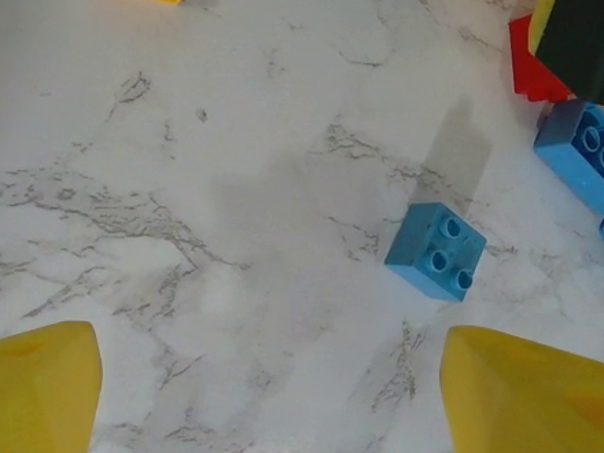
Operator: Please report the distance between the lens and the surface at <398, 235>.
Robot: 24.3 centimeters.
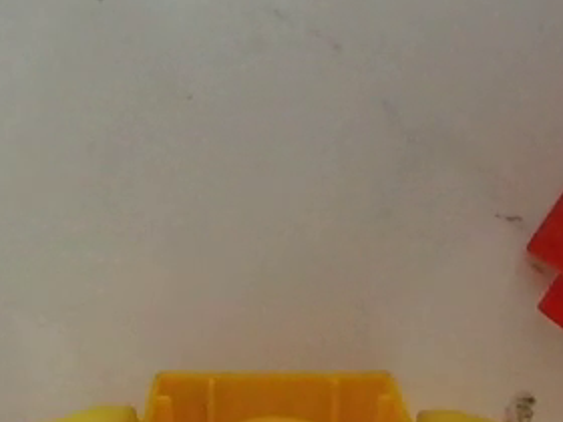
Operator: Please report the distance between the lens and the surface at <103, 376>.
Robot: 10.3 centimeters.
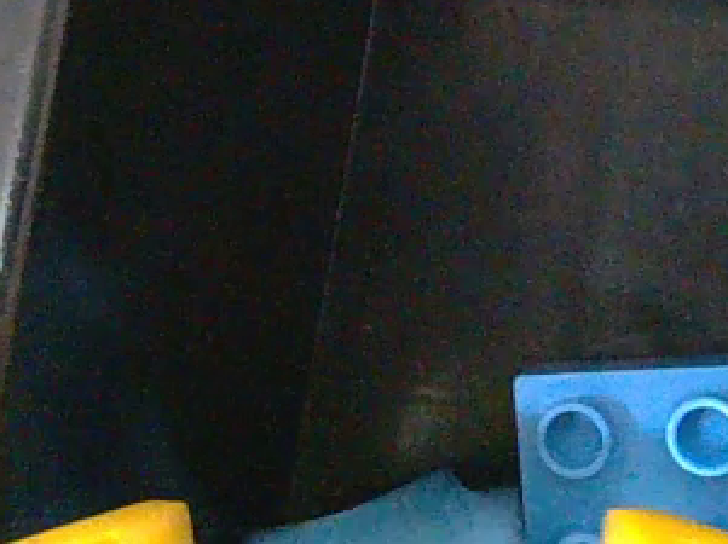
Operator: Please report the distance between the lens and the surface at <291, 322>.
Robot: 14.3 centimeters.
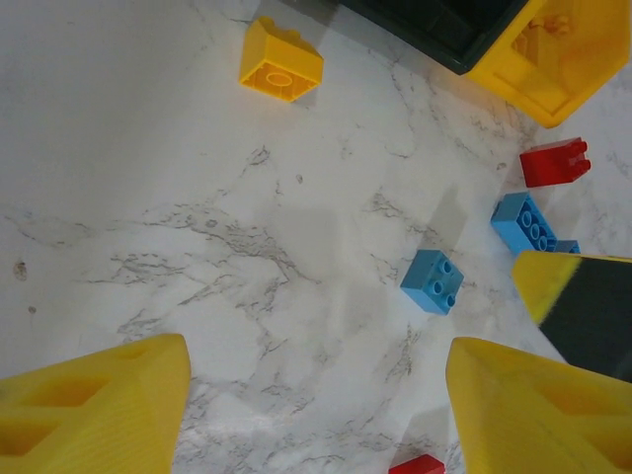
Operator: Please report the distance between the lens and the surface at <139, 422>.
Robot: 7.1 centimeters.
